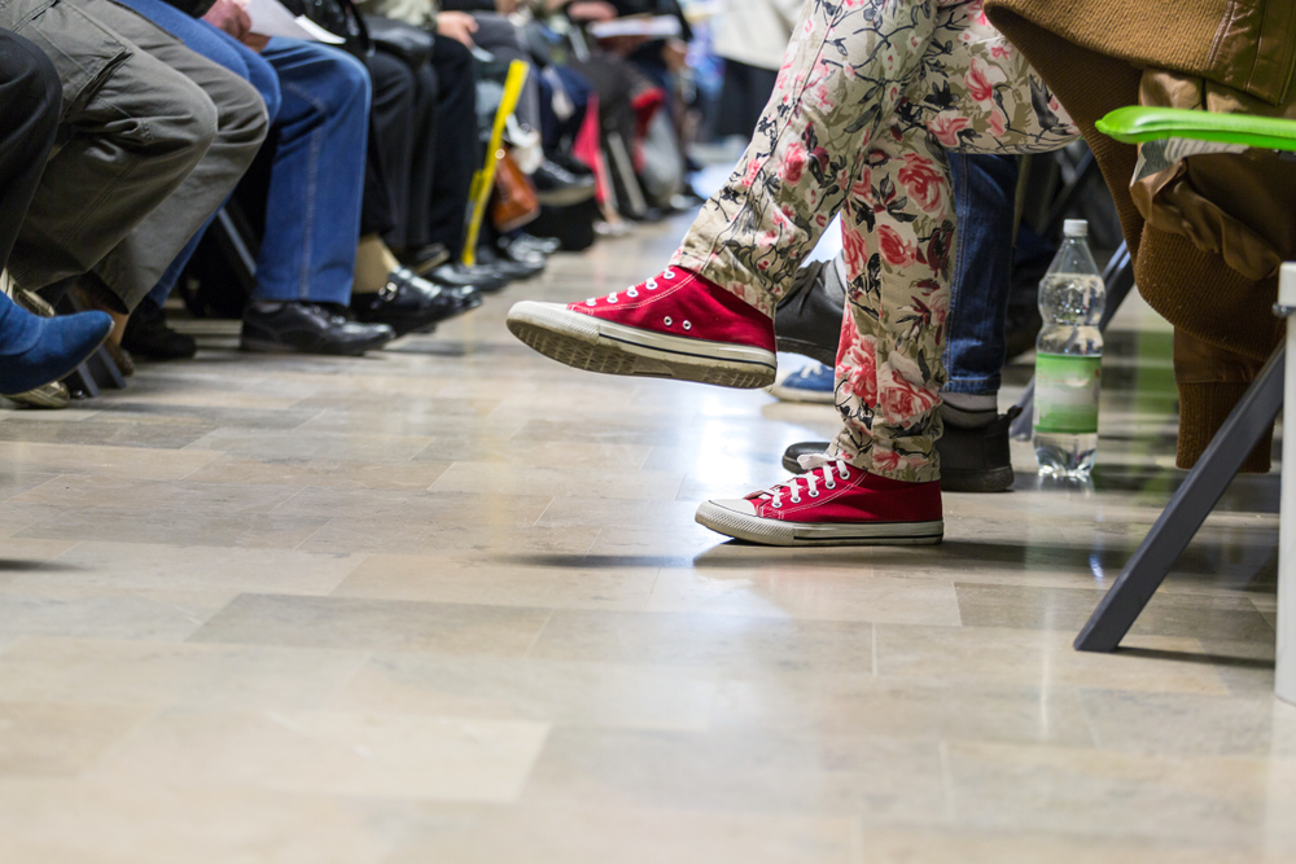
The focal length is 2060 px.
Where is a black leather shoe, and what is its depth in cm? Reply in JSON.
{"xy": [957, 457], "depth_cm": 244.1}
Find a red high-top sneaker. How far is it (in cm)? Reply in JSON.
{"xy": [656, 332], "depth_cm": 192.0}
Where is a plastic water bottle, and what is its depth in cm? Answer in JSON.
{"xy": [1068, 359], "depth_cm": 256.4}
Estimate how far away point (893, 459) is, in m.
2.143
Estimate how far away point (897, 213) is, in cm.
207.3
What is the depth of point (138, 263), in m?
2.853
